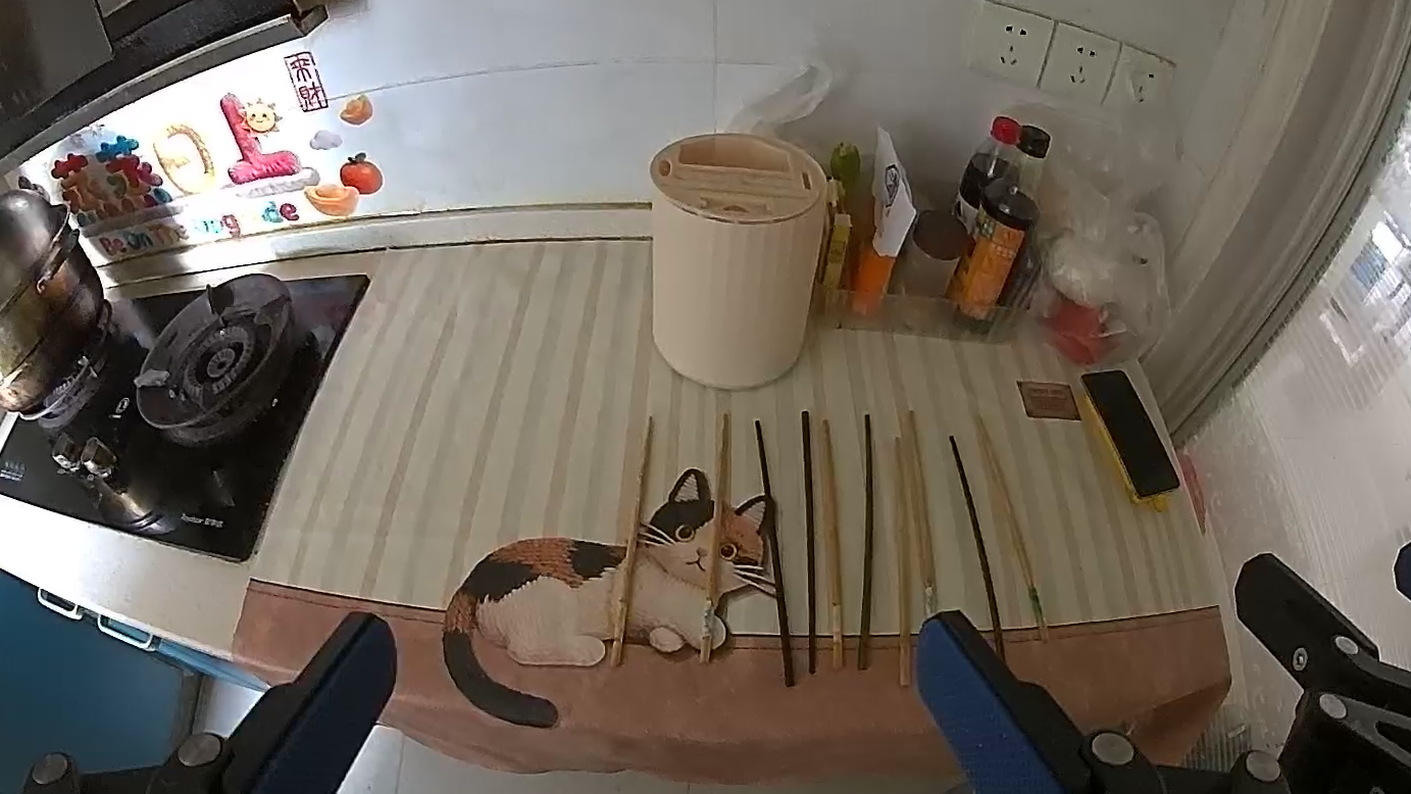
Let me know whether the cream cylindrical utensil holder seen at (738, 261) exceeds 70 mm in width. Yep.
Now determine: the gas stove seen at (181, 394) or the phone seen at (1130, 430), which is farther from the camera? The gas stove.
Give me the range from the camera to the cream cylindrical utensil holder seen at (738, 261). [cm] Around 44 cm.
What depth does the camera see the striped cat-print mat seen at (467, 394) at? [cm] Around 56 cm.
